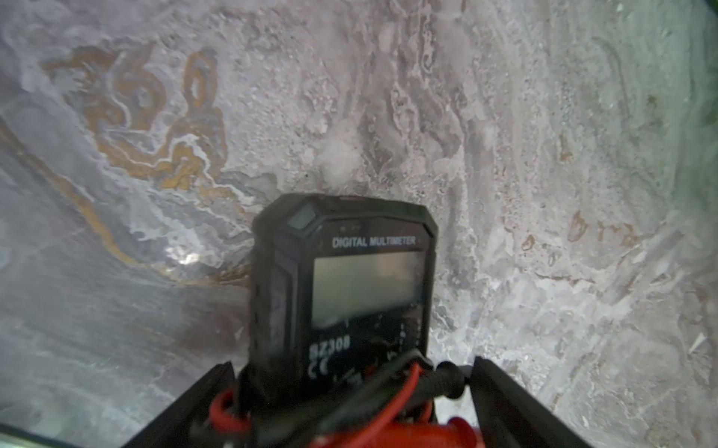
[INFO] estimated depth of the surface at (233, 62) (millimetres): 88
[INFO] real distance the surface at (340, 148) to the surface at (605, 268) (millimetres): 173
[INFO] larger camera distance the surface at (173, 340) or the surface at (503, 363): surface at (503, 363)
[INFO] the surface at (250, 227) camera depth (millimetres): 99
[INFO] camera range gap the surface at (605, 268) over the surface at (340, 148) (millimetres): 49
[INFO] the surface at (250, 227) ↔ the surface at (614, 314) distance (millimetres): 223
